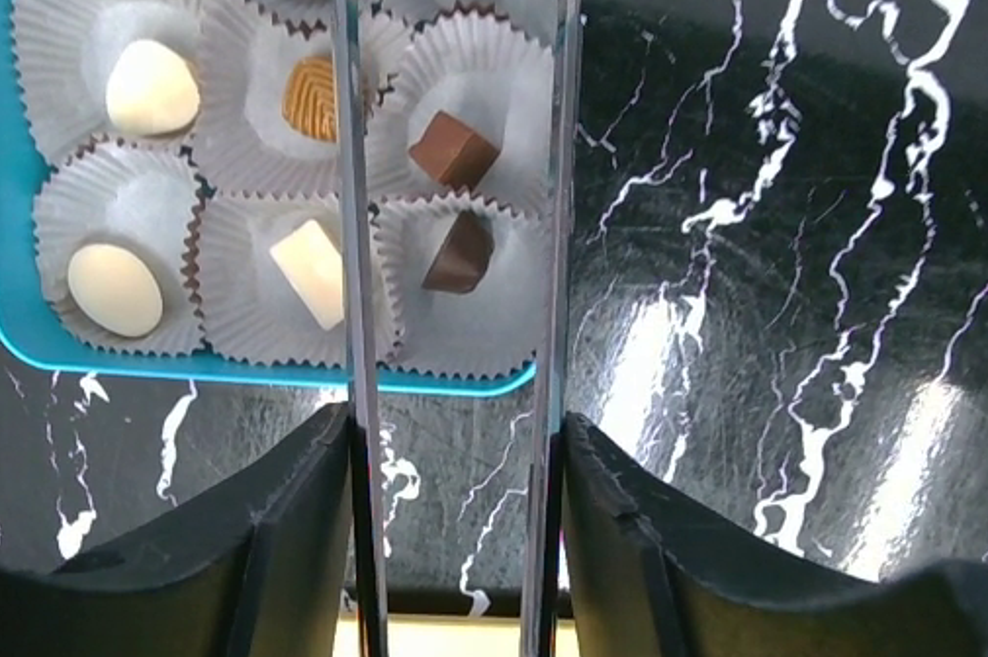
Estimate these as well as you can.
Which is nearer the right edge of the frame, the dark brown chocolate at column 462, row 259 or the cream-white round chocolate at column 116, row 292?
the dark brown chocolate

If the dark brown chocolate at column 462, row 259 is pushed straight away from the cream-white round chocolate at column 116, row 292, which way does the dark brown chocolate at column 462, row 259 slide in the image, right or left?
right

